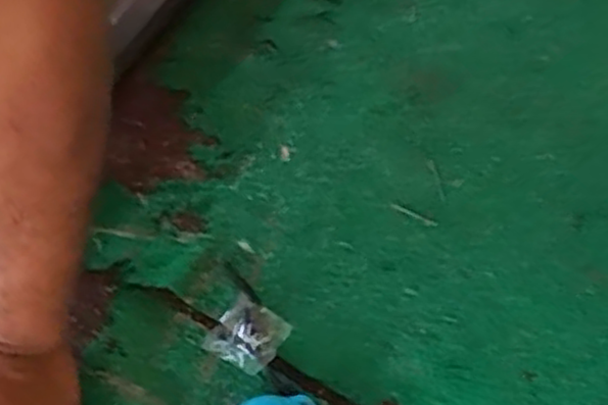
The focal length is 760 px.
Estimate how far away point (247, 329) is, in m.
0.521
